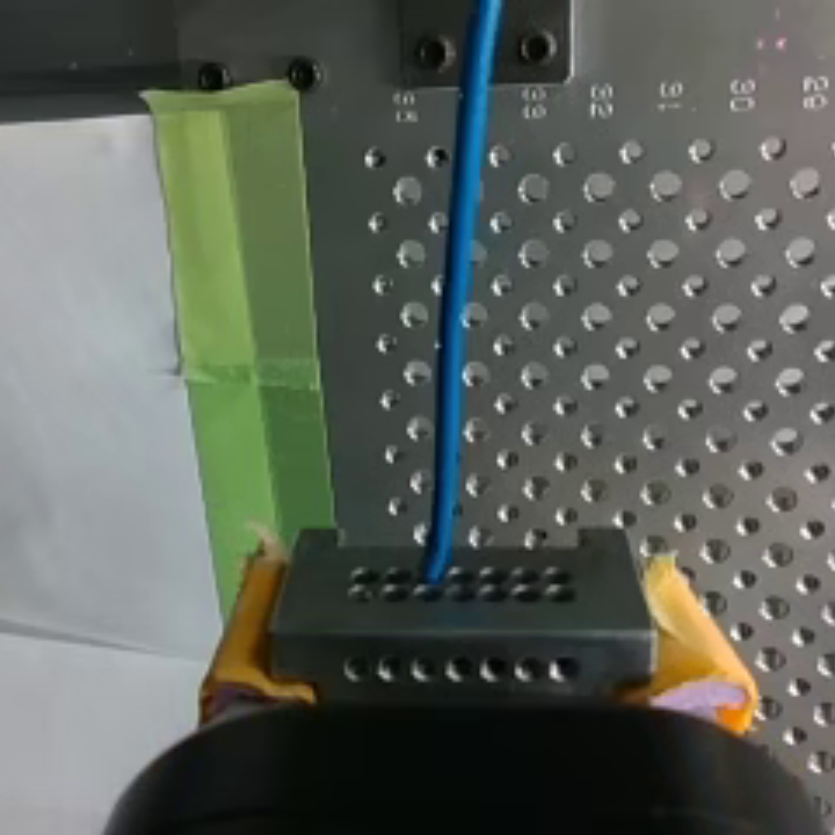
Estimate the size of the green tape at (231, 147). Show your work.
Actual span ≈ 15.4 cm
Opposite edges: (222, 97), (280, 535)
Span in the image = √((280 − 222)² + (535 − 97)²) = 442 px
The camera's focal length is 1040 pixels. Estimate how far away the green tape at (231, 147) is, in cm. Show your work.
Distance = focal length × actual span ÷ span in the image = 1040 × 15.4 ÷ 442 = 36.2 cm
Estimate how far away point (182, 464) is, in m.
0.386
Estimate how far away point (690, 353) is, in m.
0.334
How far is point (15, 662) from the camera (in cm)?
44.1
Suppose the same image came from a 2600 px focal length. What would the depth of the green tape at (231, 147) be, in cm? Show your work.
Distance = focal length × actual span ÷ span in the image = 2600 × 15.4 ÷ 442 = 90.6 cm
